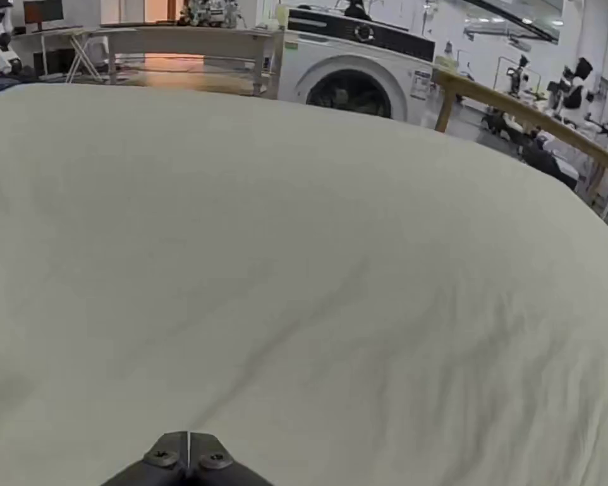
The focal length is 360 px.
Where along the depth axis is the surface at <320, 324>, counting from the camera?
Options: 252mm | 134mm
252mm
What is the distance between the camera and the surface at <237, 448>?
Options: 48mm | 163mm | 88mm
163mm
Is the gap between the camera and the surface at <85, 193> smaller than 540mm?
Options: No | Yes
Yes
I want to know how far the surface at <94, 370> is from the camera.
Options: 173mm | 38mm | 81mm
173mm
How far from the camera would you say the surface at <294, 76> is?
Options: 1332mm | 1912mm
1332mm
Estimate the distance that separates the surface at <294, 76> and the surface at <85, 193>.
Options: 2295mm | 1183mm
1183mm
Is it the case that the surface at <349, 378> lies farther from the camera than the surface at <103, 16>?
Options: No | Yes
No
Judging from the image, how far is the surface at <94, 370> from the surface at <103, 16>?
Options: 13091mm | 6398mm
6398mm
